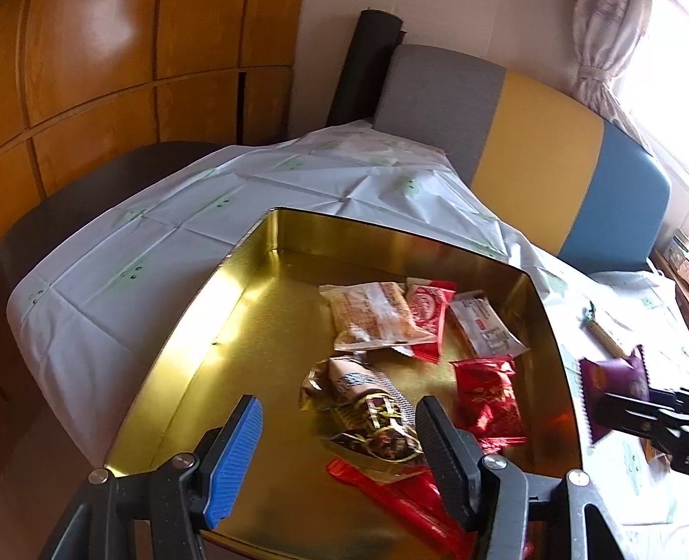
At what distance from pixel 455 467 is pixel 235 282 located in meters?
0.23

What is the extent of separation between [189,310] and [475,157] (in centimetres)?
95.9

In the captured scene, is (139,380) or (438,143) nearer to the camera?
(139,380)

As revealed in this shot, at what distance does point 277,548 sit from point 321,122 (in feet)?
4.88

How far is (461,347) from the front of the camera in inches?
9.92

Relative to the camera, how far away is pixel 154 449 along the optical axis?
5.83 inches

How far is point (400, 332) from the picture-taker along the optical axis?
0.22 metres

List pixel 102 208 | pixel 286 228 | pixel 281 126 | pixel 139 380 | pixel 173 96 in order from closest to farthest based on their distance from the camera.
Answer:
pixel 139 380, pixel 286 228, pixel 102 208, pixel 173 96, pixel 281 126

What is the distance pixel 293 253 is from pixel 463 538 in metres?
0.29

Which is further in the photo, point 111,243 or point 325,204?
point 325,204

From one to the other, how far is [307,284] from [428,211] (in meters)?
0.25

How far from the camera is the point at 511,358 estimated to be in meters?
0.22

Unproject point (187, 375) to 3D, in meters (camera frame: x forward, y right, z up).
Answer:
(0.190, -0.112, -0.065)

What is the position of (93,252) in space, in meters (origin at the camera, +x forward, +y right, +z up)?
(0.291, -0.312, 0.046)

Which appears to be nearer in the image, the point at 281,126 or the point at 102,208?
the point at 102,208

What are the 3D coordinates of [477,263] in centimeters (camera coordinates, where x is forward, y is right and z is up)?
(29.0, 13.3, 1.9)

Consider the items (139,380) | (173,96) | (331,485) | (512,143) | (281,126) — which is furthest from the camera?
(281,126)

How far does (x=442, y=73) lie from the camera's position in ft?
2.65

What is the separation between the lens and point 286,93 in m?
1.22

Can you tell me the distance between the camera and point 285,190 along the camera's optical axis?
1.433 feet

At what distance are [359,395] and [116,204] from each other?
0.48 m

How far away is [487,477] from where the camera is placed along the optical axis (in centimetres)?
6.4

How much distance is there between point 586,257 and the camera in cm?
82.0
